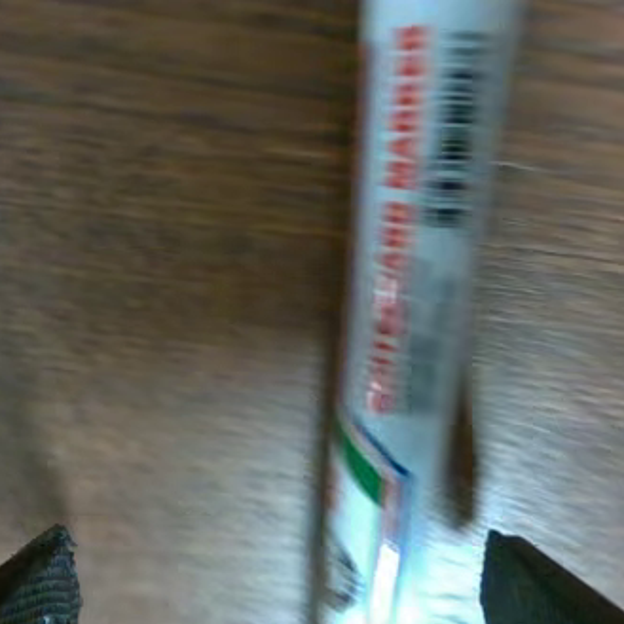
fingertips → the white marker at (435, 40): 0.07 m
